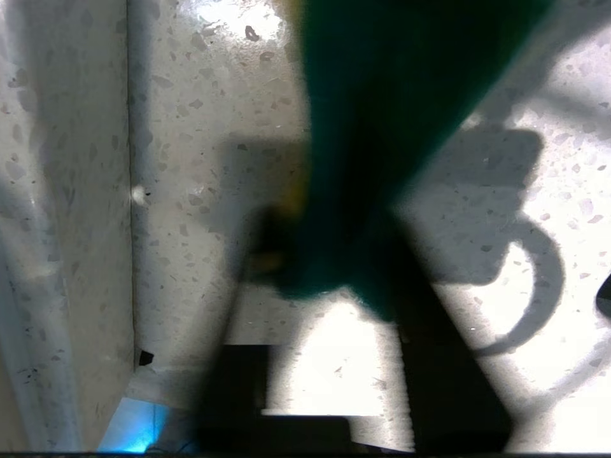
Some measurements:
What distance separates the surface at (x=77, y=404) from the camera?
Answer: Roughly 12.9 centimeters.
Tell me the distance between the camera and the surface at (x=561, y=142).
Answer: Roughly 12.6 centimeters.
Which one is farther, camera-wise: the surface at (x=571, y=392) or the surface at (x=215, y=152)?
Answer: The surface at (x=571, y=392).
